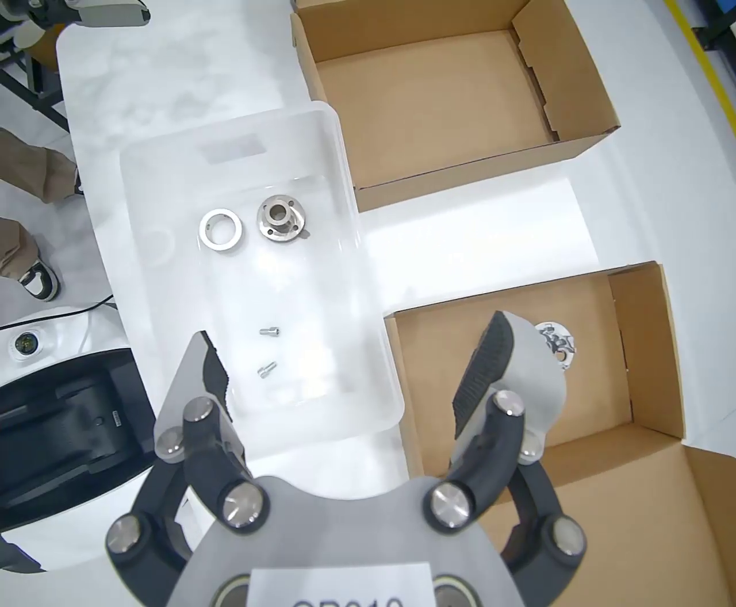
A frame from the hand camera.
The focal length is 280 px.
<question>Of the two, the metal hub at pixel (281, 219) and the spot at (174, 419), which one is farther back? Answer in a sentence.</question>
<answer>The metal hub at pixel (281, 219) is farther.</answer>
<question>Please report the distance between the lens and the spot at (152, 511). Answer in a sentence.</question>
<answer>It's roughly 6.8 cm from the lens.</answer>
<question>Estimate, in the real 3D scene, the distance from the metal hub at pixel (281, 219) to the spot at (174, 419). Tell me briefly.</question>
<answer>About 28.0 cm, straight-line.</answer>
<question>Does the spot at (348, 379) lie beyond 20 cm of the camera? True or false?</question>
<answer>True</answer>
